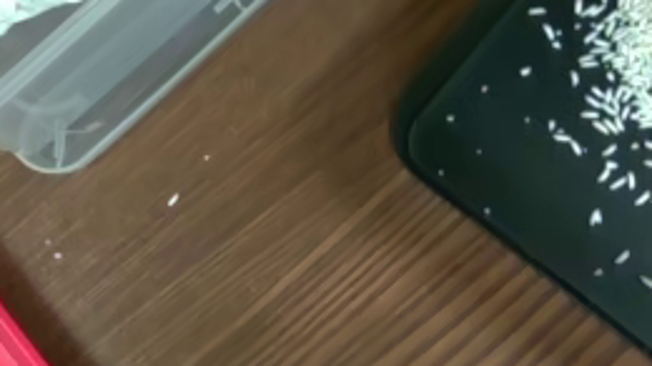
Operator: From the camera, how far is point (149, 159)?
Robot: Around 35.0 cm.
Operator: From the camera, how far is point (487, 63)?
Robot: Around 35.1 cm.
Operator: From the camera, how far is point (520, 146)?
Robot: Around 34.7 cm.
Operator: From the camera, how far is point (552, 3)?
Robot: Around 35.3 cm.
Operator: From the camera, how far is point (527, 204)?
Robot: Around 34.4 cm.
